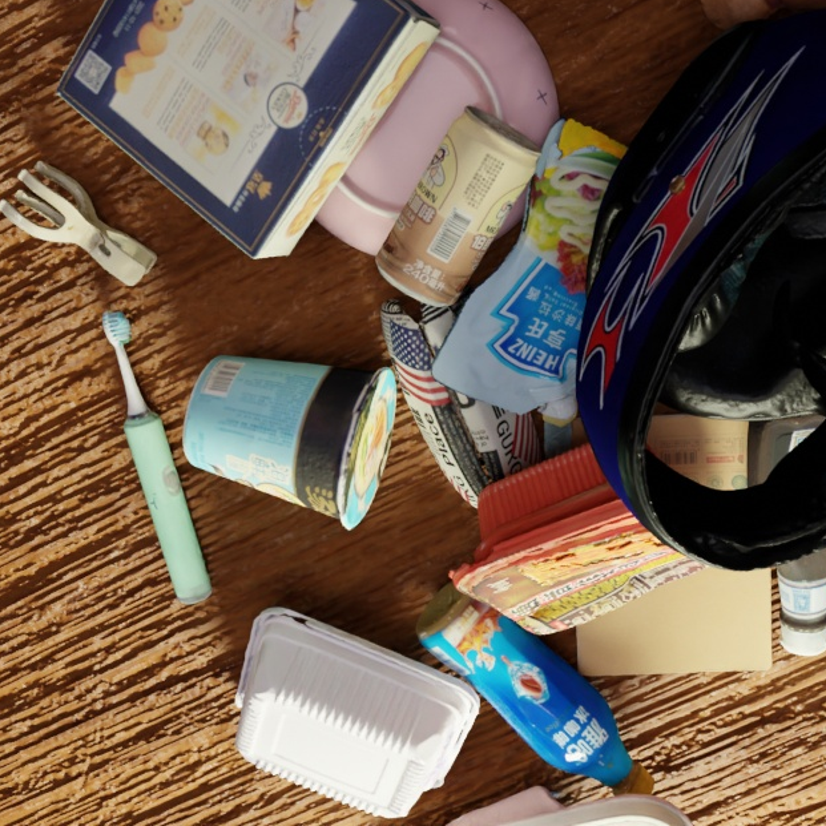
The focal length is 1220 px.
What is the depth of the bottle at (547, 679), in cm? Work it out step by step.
Opposite edges: (438, 590), (650, 793)
Physical size ≈ 21.7 cm
Size in pixels = √((650 - 438)² + (793 - 590)²) = 294 px
Depth = focal length · physical size / size in pixels = 1220 · 21.7 / 294 = 90.0 cm
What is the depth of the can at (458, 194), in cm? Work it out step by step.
Opposite edges: (507, 125), (409, 296)
Physical size ≈ 12.3 cm
Size in pixels = √((507 - 409)² + (296 - 125)²) = 197 px
Depth = focal length · physical size / size in pixels = 1220 · 12.3 / 197 = 76.2 cm
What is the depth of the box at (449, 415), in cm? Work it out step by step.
Opposite edges: (387, 300), (511, 473)
Physical size ≈ 14.8 cm
Size in pixels = √((511 - 387)² + (473 - 300)²) = 213 px
Depth = focal length · physical size / size in pixels = 1220 · 14.8 / 213 = 84.8 cm
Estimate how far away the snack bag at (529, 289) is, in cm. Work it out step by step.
Opposite edges: (624, 145), (494, 406)
Physical size ≈ 19.1 cm
Size in pixels = √((624 - 494)² + (406 - 145)²) = 292 px
Depth = focal length · physical size / size in pixels = 1220 · 19.1 / 292 = 79.8 cm
